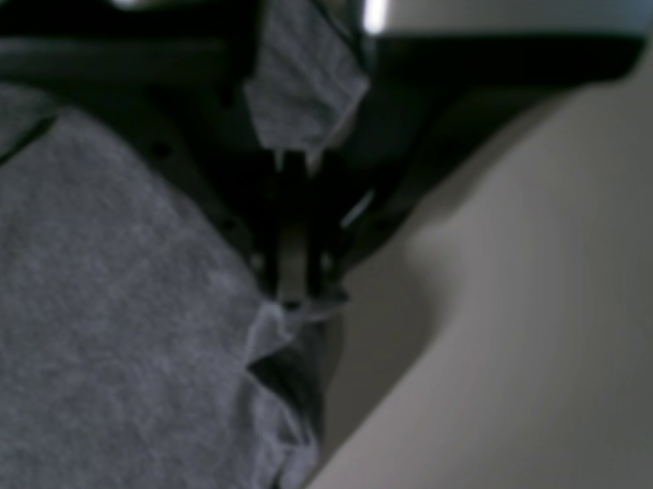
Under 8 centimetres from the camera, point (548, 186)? no
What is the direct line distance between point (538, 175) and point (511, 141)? approx 1.9 centimetres
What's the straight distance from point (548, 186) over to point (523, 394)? Roughly 8.7 centimetres.
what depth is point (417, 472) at 15.4 centimetres or so.
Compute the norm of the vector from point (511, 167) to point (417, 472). It's about 13.5 centimetres.
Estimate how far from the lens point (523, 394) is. It's about 15.4 centimetres away.
